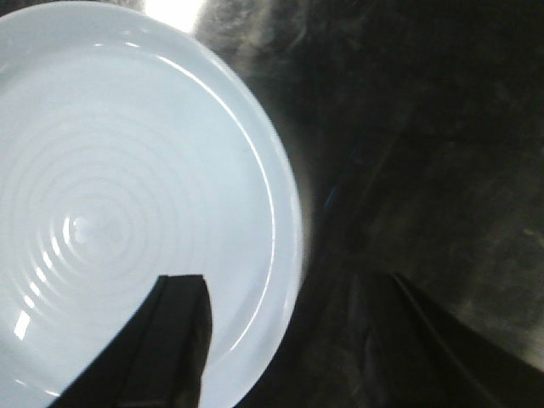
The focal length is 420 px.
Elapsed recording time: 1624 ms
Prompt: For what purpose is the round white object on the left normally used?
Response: It is normally used for holding and serving food.

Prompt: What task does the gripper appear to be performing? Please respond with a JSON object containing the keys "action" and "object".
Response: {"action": "reaching to grasp by the rim", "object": "white plate"}

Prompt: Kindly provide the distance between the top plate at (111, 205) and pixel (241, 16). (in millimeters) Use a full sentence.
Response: The vector from the top plate at (111, 205) to pixel (241, 16) has a length of 103mm.

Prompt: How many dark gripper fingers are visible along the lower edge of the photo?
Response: Two gripper fingers.

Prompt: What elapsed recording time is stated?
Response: The stated elapsed recording time is 1624 ms.

